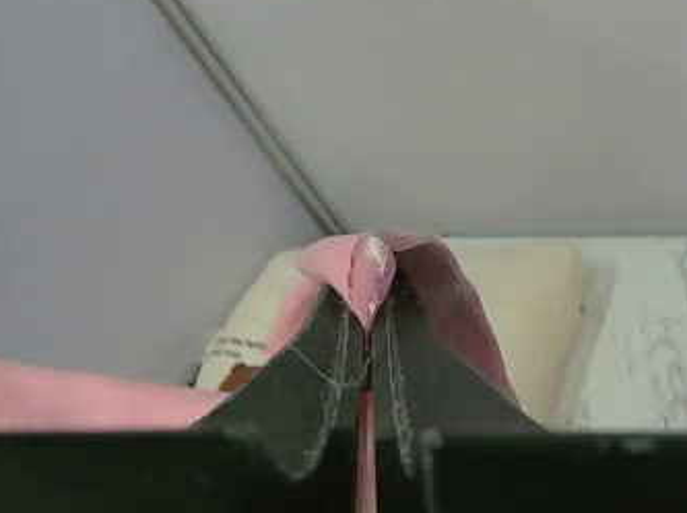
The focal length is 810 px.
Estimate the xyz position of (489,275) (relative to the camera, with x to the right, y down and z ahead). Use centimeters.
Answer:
(15.8, 1.9, 86.6)

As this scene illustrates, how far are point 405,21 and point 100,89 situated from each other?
383 mm

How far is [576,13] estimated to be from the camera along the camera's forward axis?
0.74 meters

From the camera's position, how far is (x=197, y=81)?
1.07m

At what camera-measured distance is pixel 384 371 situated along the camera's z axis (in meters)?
0.10

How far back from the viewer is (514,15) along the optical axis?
78.1 cm

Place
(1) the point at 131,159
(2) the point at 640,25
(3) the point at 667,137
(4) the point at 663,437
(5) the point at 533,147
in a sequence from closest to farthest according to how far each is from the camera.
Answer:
1. (4) the point at 663,437
2. (2) the point at 640,25
3. (3) the point at 667,137
4. (5) the point at 533,147
5. (1) the point at 131,159

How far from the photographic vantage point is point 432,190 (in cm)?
106.6

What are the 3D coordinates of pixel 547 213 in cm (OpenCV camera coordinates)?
(25.2, -5.4, 98.4)

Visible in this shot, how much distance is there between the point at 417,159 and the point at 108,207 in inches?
15.28

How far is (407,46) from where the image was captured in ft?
2.91

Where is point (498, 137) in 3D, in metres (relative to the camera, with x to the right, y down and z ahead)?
(0.181, -0.140, 0.925)

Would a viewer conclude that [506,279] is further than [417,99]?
No

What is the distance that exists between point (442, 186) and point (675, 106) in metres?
0.35

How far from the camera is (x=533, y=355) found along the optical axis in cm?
78.3

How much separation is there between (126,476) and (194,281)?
106.4cm

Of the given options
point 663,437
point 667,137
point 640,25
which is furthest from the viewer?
point 667,137

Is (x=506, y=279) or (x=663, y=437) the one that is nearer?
(x=663, y=437)

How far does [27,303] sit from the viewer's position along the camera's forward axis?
924 millimetres

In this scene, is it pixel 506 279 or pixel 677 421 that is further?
pixel 506 279

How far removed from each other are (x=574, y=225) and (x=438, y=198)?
0.19 meters

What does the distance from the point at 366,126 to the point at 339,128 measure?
0.05 m

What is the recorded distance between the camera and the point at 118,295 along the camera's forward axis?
1003 mm
